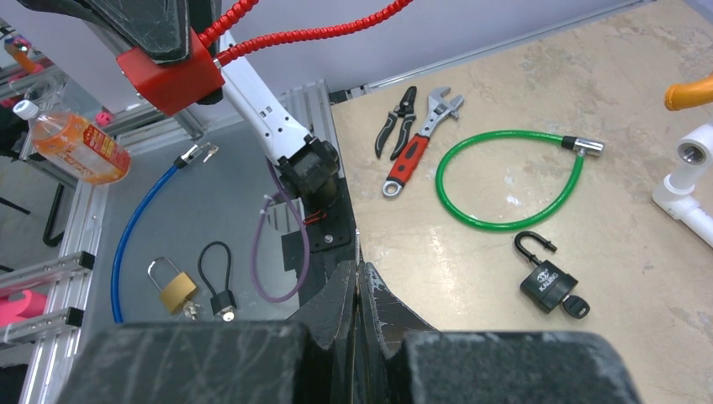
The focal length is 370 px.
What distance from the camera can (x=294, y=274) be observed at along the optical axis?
1.905ft

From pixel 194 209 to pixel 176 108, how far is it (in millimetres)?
596

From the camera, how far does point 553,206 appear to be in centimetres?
53.5

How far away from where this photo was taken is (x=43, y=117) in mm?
642

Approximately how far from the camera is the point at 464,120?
2.164ft

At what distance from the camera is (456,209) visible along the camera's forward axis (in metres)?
0.571

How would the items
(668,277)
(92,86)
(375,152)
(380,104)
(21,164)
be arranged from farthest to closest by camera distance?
(21,164) > (92,86) > (380,104) > (375,152) > (668,277)

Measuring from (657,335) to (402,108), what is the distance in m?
0.512

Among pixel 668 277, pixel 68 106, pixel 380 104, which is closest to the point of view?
pixel 668 277

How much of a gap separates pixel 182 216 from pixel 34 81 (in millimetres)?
908

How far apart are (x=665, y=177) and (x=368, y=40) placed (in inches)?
21.90

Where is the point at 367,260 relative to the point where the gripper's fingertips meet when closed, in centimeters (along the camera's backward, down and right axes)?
(-42.5, 5.7, 0.8)

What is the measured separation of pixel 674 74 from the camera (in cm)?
60.9

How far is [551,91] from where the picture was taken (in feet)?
2.126

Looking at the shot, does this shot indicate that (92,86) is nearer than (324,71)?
No

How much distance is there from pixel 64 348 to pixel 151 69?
0.697 m

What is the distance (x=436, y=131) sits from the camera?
0.663 metres

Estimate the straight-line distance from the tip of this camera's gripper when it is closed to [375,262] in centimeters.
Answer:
42.5

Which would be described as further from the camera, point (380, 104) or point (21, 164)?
point (21, 164)

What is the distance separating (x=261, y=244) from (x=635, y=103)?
0.669m

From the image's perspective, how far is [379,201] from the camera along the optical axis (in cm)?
61.9

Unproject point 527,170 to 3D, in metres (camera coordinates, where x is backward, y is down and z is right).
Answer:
(-0.584, -0.059, 0.263)

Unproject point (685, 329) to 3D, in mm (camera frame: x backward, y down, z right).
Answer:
(-435, 147, 389)

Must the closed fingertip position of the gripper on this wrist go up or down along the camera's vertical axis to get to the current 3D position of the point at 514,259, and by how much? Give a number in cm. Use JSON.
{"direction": "down", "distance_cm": 4.9}

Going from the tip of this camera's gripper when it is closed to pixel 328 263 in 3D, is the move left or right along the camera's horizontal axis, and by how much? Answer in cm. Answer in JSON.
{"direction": "left", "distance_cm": 5.3}

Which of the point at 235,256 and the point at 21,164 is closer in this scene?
the point at 235,256

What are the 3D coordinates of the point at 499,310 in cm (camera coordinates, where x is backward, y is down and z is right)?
(-49.4, 14.0, 18.5)
